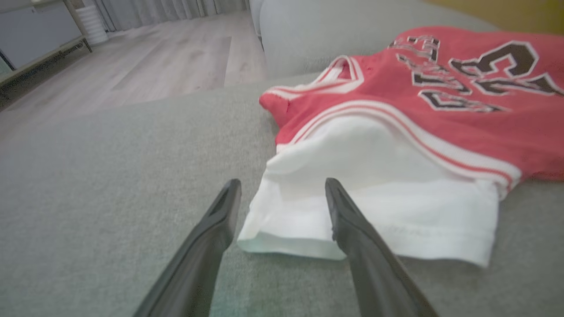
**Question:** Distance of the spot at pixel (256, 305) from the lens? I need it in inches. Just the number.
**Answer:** 4

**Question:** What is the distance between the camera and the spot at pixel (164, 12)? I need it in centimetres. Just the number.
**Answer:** 269

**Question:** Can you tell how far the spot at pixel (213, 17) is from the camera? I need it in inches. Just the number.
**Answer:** 106

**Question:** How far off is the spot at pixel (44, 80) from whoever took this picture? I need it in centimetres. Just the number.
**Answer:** 157

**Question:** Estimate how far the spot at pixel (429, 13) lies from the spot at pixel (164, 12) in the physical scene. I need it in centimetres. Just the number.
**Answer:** 330

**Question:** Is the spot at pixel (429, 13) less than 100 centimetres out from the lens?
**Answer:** Yes.

